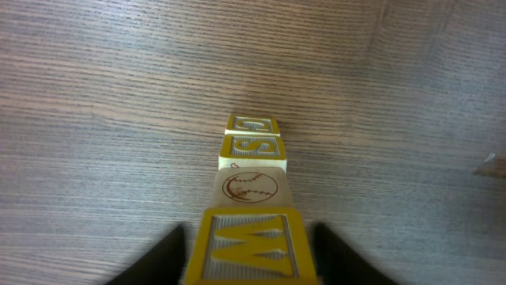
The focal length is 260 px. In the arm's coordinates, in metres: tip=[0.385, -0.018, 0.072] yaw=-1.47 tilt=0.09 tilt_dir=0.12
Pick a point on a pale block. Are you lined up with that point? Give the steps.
Pale block: at (245, 125)
Spot straight below the gripper: (252, 148)
Offset right in the image ≈ -0.004 m
Offset up in the image ≈ 0.022 m
Image right, in the arm's axes = (cos(yaw), sin(yaw)) = (cos(-1.47), sin(-1.47)) = (0.101, -0.995)
Image up, in the arm's axes = (-sin(yaw), cos(yaw)) = (0.995, 0.101)
Move = offset right × image right + offset up × image up = -0.004 × (0.101, -0.995) + 0.022 × (0.995, 0.101) = (0.021, 0.006) m
Goal = tip + move = (0.385, -0.018) + (0.021, 0.006) = (0.406, -0.012) m
Distance to move = √(0.021² + 0.006²) = 0.022 m
Lined up (within 0.02 m)? 0.022 ≥ 0.02, so no
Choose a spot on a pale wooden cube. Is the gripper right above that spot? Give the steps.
Pale wooden cube: at (248, 186)
Spot straight below the gripper: (252, 148)
Offset right in the image ≈ 0.000 m
Offset up in the image ≈ 0.016 m (measured in the arm's xy plane; from this camera angle, the point appears below the landing spot)
Image right, in the arm's axes = (cos(yaw), sin(yaw)) = (cos(-1.47), sin(-1.47)) = (0.101, -0.995)
Image up, in the arm's axes = (-sin(yaw), cos(yaw)) = (0.995, 0.101)
Move = offset right × image right + offset up × image up = 0.000 × (0.101, -0.995) + 0.016 × (0.995, 0.101) = (0.016, 0.002) m
Goal = tip + move = (0.385, -0.018) + (0.016, 0.002) = (0.401, -0.016) m
Distance to move = √(0.016² + 0.002²) = 0.016 m
Lined up (within 0.02 m)? 0.016 < 0.02, so yes
